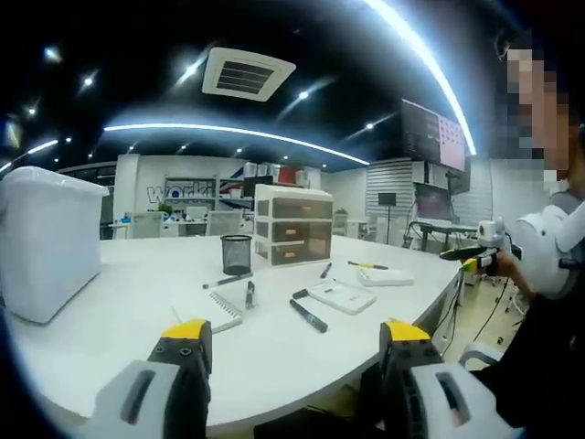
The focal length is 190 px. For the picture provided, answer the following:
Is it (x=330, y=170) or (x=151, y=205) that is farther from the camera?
(x=330, y=170)

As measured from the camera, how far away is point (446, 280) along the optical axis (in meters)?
0.426

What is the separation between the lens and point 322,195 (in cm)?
61.7

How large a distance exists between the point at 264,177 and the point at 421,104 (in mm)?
3009

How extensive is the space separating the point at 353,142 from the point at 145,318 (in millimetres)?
4877

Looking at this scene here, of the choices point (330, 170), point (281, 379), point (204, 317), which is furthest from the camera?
point (330, 170)

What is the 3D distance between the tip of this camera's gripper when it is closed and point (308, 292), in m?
0.263

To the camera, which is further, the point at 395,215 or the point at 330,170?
the point at 330,170

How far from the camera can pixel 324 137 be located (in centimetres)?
405.6

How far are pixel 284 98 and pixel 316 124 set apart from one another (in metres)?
1.103

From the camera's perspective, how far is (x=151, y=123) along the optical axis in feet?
8.413

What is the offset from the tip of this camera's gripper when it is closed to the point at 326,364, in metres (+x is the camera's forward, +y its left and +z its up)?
(0.059, -0.038, -0.101)

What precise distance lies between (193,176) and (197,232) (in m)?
2.252

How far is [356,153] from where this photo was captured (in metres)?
4.833

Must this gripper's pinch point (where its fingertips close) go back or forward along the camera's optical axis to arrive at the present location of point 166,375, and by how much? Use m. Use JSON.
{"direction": "back", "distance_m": 0.082}

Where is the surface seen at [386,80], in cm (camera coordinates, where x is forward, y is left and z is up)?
(180.4, -123.3, 210.2)

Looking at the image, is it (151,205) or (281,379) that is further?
(151,205)

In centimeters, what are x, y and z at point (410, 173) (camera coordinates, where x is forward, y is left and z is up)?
(439.4, -310.6, 162.4)

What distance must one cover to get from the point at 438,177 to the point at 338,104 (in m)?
3.179

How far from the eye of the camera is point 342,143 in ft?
14.070

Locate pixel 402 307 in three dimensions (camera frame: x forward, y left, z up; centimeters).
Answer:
(30.8, -20.2, -14.2)

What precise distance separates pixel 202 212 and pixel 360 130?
12.223 feet

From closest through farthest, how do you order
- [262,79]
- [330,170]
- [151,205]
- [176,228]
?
[262,79] → [176,228] → [151,205] → [330,170]

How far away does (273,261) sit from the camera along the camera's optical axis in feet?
1.817

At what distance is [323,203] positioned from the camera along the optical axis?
62.1 cm

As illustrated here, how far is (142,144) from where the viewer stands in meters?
3.344

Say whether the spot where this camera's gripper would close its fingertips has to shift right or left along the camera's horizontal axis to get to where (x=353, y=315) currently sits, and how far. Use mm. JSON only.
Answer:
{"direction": "right", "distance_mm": 99}
